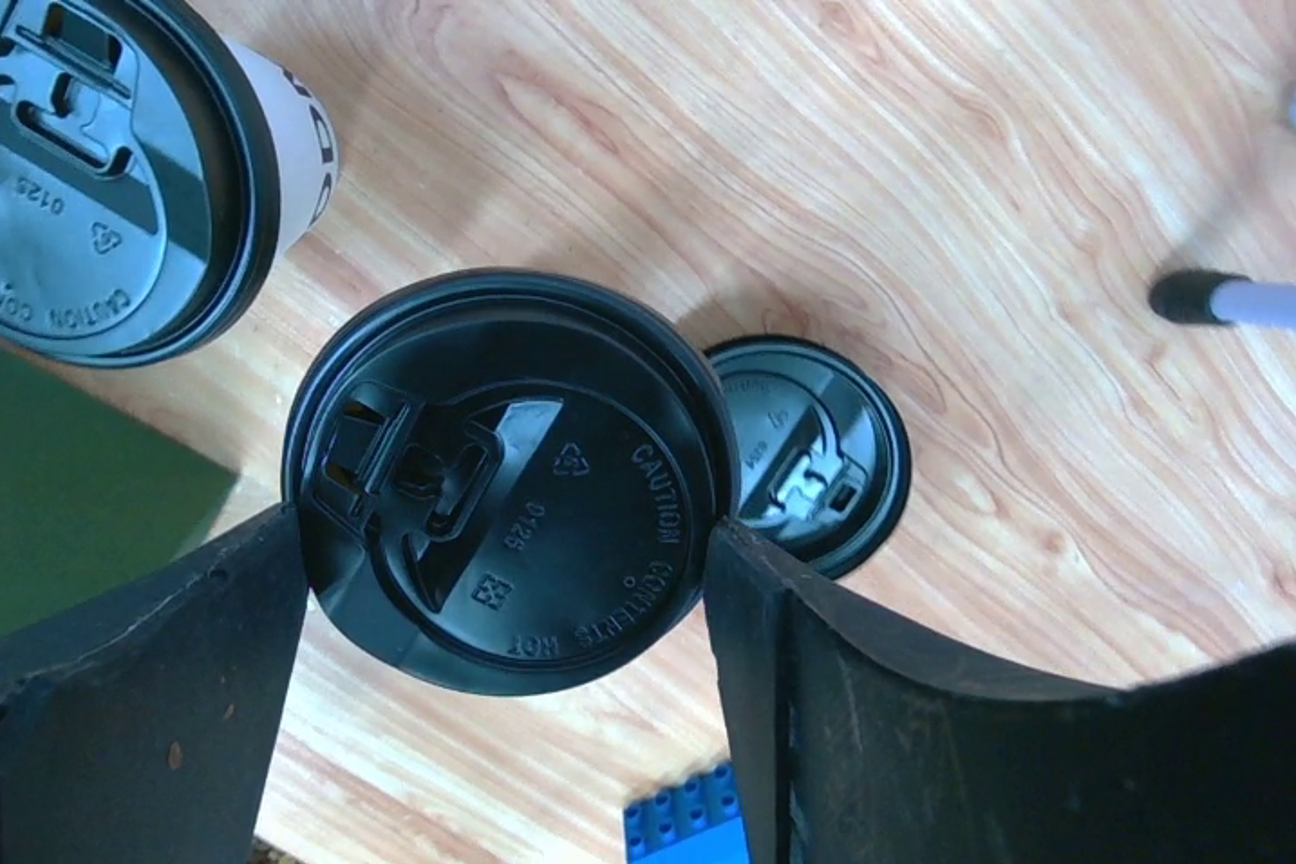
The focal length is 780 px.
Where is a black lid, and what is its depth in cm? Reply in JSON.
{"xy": [508, 461], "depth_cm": 14.3}
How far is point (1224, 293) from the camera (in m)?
0.251
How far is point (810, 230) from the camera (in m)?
0.275
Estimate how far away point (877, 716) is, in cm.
7.0
